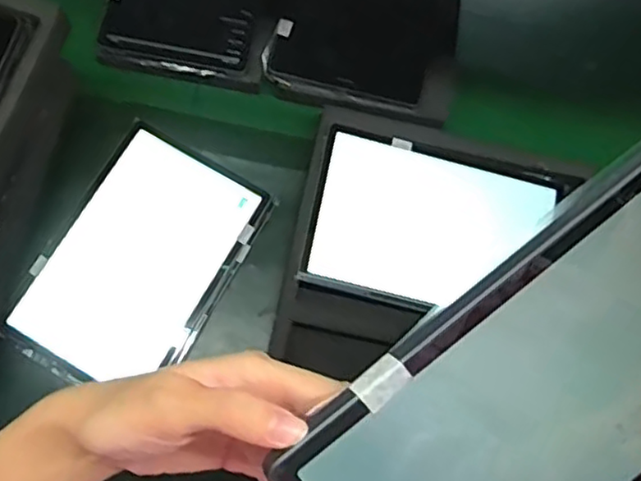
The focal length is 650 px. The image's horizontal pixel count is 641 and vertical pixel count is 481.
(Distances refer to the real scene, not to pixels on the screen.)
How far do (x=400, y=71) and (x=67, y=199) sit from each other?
38.6cm

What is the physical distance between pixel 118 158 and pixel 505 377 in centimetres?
43.1

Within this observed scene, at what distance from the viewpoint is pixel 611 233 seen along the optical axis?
0.59m

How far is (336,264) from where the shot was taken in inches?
24.75

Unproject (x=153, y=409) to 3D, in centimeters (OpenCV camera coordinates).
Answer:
(-6.4, 6.5, 24.5)

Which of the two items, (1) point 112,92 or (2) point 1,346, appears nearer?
(2) point 1,346

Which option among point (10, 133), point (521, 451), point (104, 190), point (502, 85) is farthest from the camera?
point (502, 85)

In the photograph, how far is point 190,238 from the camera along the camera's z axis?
649 millimetres

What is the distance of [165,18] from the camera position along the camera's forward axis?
2.318ft

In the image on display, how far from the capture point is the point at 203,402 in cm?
23.9

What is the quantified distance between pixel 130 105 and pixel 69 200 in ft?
0.40

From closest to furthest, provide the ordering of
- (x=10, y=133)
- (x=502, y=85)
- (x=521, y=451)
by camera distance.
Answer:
(x=10, y=133) → (x=521, y=451) → (x=502, y=85)

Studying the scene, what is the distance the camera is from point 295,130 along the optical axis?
2.281 feet

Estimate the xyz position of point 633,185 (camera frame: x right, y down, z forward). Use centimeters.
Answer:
(12.1, -2.2, 27.0)

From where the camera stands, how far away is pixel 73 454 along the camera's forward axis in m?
0.29

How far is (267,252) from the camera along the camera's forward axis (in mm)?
679

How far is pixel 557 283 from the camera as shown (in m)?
0.62

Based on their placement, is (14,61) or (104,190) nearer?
(14,61)

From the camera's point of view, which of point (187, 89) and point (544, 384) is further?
point (187, 89)

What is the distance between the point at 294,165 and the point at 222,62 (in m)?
0.14

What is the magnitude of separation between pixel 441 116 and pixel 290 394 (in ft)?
1.69

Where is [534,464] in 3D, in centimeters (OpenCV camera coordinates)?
(17.5, 18.5, 57.0)

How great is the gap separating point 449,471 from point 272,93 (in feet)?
1.37
